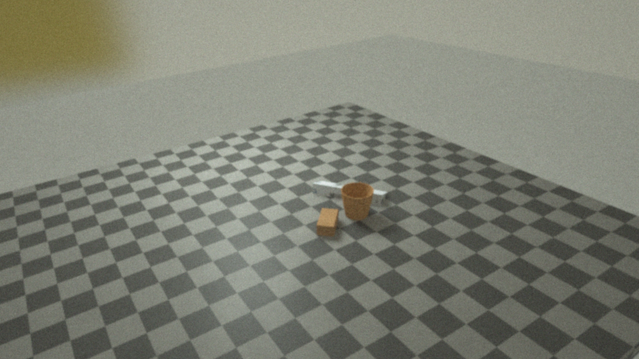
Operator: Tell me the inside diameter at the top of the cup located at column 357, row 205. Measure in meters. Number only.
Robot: 0.061
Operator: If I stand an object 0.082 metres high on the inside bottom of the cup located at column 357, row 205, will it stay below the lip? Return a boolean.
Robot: false
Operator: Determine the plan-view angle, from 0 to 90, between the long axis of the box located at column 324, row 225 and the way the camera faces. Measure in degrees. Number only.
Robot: 10
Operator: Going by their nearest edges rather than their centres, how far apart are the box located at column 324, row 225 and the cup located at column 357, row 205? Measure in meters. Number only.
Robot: 0.014
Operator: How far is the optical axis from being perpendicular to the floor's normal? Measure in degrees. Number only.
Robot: 28
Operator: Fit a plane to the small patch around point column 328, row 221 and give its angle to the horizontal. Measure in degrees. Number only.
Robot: 1
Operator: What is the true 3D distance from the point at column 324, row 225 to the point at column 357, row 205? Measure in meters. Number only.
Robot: 0.078
